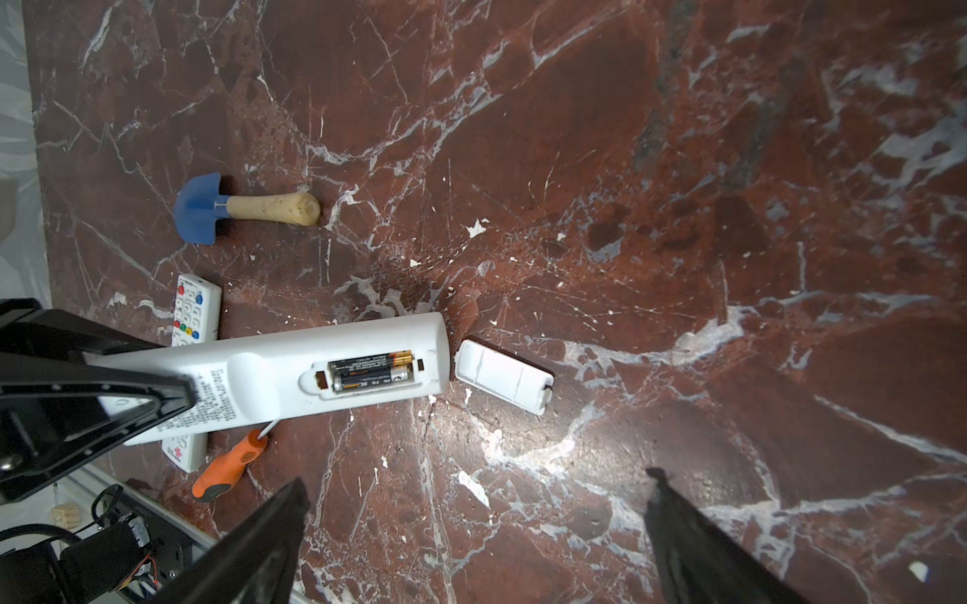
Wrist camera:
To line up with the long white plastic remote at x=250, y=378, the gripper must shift left.
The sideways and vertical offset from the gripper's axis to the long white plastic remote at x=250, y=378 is 12 centimeters to the left and 3 centimeters down.
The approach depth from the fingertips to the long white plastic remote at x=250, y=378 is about 8 centimeters.
